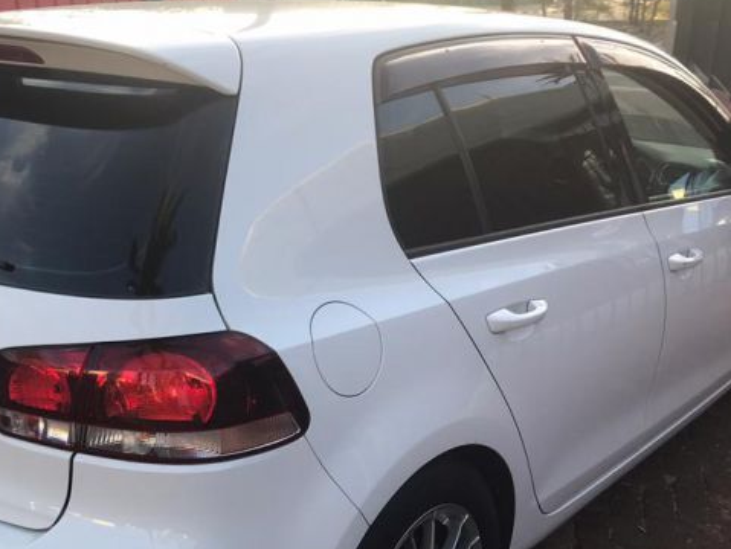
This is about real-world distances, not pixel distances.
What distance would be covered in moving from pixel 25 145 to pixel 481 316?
1083 millimetres

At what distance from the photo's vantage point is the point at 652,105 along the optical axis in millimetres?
3496

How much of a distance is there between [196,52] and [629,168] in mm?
1684

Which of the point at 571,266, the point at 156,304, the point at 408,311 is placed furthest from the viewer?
the point at 571,266

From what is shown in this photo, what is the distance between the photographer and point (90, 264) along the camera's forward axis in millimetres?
1847

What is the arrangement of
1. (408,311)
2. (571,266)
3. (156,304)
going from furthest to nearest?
(571,266)
(408,311)
(156,304)

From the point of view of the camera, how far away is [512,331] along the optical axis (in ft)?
8.10

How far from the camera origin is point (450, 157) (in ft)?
8.18

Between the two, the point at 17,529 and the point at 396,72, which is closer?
the point at 17,529

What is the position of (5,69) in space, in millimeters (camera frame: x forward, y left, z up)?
(2104, 756, 430)

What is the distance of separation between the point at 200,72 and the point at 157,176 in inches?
8.4

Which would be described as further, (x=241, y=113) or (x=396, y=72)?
(x=396, y=72)

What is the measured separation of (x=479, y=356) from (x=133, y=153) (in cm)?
93

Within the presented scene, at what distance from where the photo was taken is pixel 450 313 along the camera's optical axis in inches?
89.9

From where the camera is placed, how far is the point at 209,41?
2037 millimetres

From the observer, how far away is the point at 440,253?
7.75 ft

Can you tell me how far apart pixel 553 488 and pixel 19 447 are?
5.01ft

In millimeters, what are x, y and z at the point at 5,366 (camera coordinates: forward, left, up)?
(1809, 661, -169)

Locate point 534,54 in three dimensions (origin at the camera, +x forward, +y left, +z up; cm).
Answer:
(291, -47, 62)

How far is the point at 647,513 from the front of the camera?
3.58 meters

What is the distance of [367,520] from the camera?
1.99 m

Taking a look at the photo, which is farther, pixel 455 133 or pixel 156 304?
pixel 455 133

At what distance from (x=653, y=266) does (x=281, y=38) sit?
1.49 m
